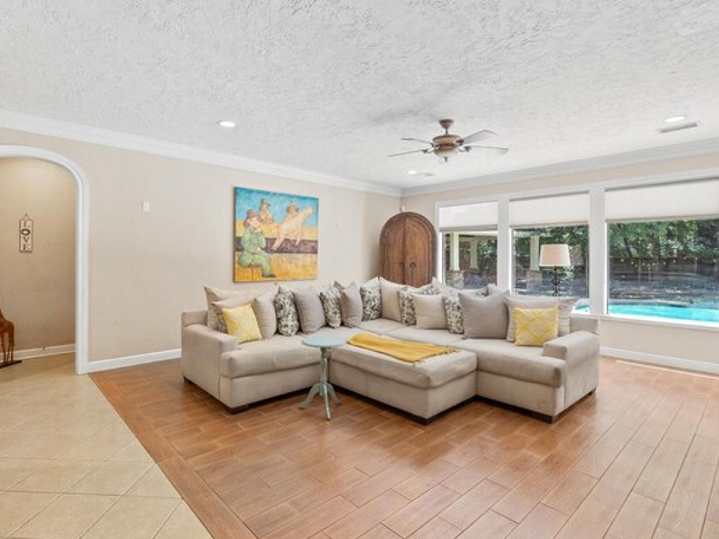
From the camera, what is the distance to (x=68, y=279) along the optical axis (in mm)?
5091

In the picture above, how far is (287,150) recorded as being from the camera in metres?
4.87

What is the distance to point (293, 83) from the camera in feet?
9.94

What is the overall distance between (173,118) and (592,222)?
17.2ft

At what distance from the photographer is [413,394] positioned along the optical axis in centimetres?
306

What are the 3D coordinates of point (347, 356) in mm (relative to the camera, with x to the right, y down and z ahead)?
(-119, 785, 3569)

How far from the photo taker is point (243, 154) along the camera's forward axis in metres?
5.08

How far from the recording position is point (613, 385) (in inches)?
159

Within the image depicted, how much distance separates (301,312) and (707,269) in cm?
466

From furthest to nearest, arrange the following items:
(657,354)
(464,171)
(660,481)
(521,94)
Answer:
(464,171)
(657,354)
(521,94)
(660,481)

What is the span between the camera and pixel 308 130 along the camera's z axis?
414 centimetres

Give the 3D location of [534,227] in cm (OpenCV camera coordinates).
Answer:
(261, -63, 601)

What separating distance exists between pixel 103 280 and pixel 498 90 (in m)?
4.32

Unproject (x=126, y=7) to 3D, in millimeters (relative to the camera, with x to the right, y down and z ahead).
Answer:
(-1286, -1445, 2082)

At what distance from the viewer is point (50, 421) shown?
9.57ft

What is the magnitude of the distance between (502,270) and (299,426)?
4.49 metres

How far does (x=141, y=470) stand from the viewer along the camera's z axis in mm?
2306

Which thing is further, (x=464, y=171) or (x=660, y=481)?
(x=464, y=171)

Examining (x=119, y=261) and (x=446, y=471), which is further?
(x=119, y=261)

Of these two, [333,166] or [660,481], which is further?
[333,166]

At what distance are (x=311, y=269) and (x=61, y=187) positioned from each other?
11.6ft

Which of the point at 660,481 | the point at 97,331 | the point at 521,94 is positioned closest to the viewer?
the point at 660,481

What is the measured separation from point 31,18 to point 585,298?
628 centimetres
